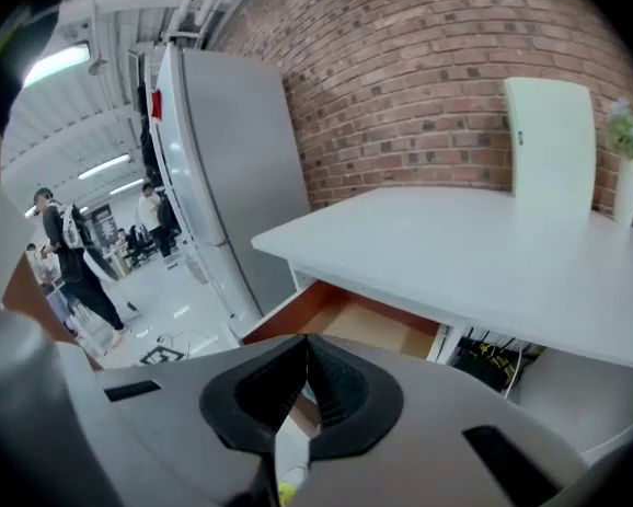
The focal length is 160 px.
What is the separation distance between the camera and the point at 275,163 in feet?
2.262

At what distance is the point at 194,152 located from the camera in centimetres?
42.7

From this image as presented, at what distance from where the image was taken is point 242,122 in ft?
1.731

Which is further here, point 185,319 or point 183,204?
point 185,319

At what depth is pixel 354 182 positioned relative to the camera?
723 mm

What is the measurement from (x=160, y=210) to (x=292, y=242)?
1.061m

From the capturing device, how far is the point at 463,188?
0.430 metres

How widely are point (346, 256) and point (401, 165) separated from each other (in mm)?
585

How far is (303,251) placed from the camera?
0.216 metres

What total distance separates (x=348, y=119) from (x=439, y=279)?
2.487ft

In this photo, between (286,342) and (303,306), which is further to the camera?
(303,306)

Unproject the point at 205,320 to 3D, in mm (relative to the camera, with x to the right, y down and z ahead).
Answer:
(-955, 583, 1218)

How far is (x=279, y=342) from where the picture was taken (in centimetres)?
9.1

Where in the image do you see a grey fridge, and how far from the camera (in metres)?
[220,179], 0.523 metres

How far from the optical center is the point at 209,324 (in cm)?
117.7

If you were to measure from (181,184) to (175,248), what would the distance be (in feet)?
8.198

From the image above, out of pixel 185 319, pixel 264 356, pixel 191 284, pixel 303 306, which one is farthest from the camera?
pixel 191 284

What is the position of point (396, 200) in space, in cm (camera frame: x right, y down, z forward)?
(20.8, -13.5, 39.4)
